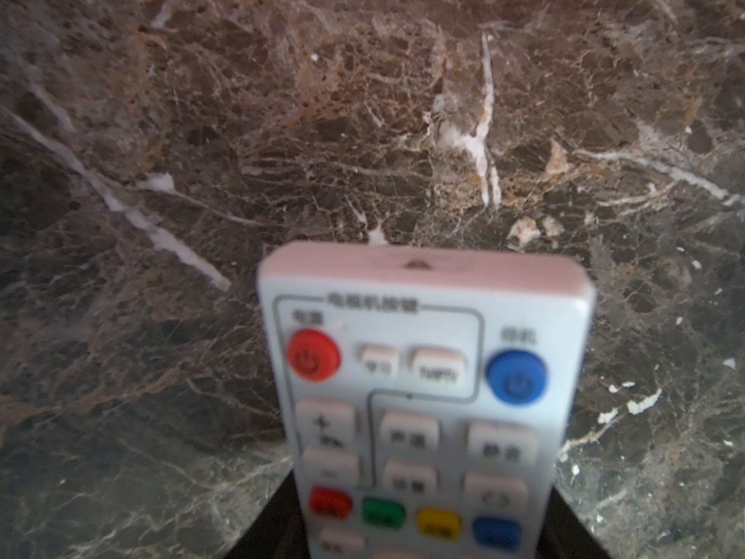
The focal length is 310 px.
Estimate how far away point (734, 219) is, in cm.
16.9
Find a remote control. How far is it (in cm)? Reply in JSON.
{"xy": [427, 346], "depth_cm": 4.6}
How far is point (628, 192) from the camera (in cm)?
15.5
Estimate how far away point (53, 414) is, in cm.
10.7
